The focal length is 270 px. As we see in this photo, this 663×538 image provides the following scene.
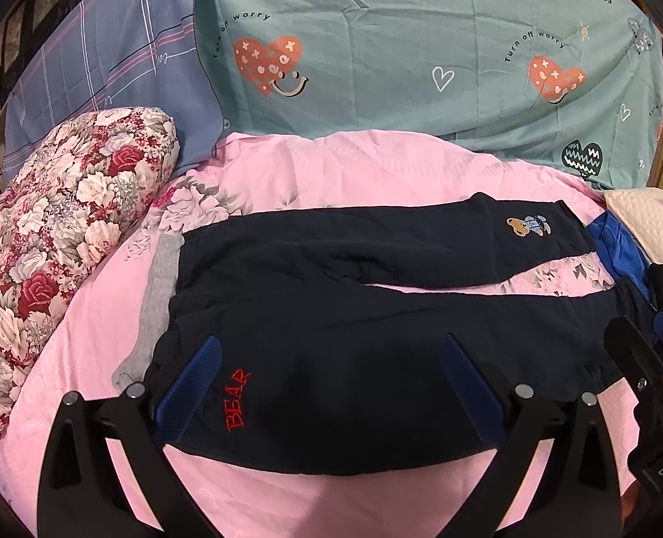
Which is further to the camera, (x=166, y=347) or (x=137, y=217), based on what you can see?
(x=137, y=217)

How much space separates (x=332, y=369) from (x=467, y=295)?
0.518 ft

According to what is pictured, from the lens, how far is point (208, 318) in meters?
0.233

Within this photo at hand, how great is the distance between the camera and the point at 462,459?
0.493 feet

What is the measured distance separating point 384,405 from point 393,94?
493 millimetres

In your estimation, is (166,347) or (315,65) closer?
(166,347)

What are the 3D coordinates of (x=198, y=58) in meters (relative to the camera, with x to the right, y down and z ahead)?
(-0.266, -0.419, 0.365)

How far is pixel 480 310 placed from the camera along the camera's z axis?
244 mm

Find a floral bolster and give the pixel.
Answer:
[53,251]

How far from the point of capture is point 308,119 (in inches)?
19.36

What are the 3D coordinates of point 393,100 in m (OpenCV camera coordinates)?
(0.119, -0.315, 0.425)

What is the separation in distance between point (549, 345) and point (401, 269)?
0.185 metres

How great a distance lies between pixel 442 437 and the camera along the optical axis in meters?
0.164

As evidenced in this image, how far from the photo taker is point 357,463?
0.517 ft

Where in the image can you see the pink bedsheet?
(285, 497)

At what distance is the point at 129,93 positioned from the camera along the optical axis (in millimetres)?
421

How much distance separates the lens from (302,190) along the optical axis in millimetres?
386

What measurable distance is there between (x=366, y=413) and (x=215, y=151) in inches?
19.59

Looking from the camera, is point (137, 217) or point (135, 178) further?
point (137, 217)
